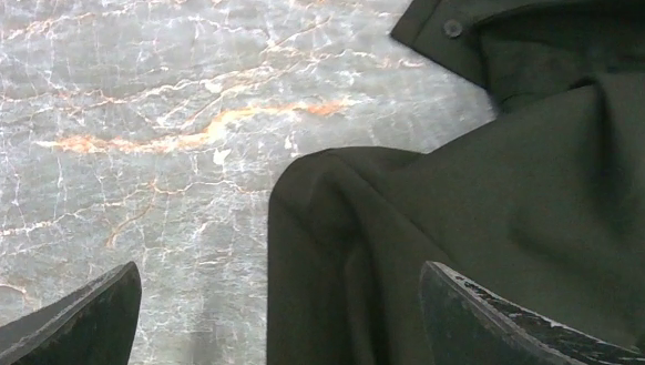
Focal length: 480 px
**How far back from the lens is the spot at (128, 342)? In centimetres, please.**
approx. 13.0cm

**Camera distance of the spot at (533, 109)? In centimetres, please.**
approx. 19.7cm

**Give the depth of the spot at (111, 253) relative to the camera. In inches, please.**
approx. 9.1in

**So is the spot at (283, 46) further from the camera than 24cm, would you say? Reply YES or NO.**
YES

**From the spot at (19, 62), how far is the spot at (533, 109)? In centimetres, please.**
approx. 27.9cm

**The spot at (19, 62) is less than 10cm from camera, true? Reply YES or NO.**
NO

